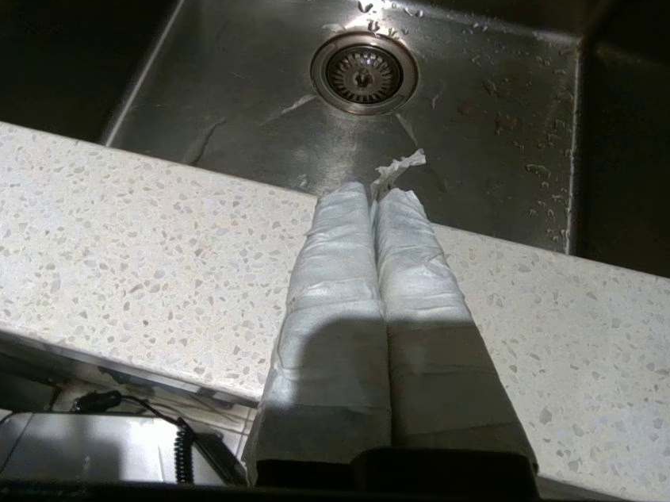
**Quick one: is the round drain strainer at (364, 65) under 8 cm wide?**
No.

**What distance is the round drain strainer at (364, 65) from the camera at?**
57.7 cm from the camera.

